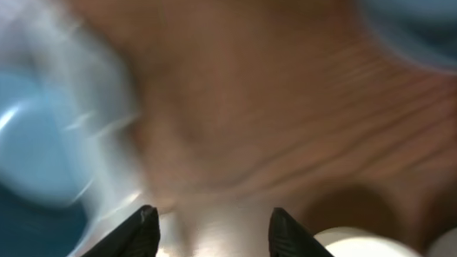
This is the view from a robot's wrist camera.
Looking at the fingertips, which is closer: the container @ (100,84) or the blurred blue bowl @ (430,6)?
the container
